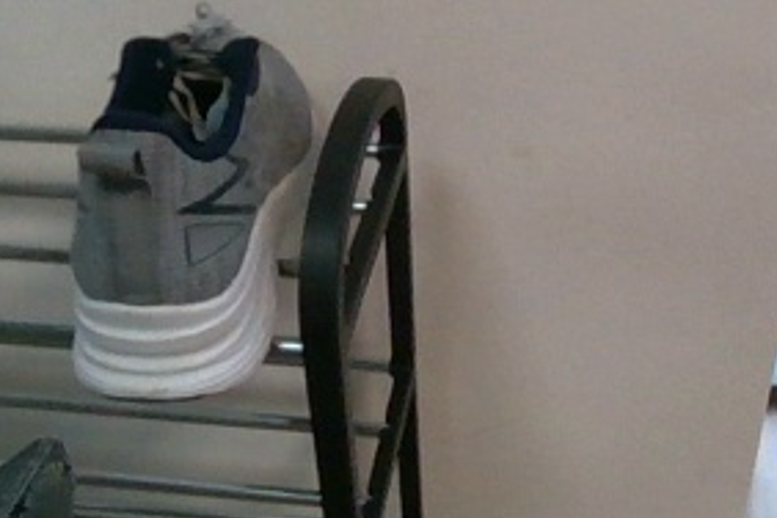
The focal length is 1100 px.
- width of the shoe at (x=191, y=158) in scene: 98 mm
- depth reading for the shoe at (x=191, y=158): 469 mm
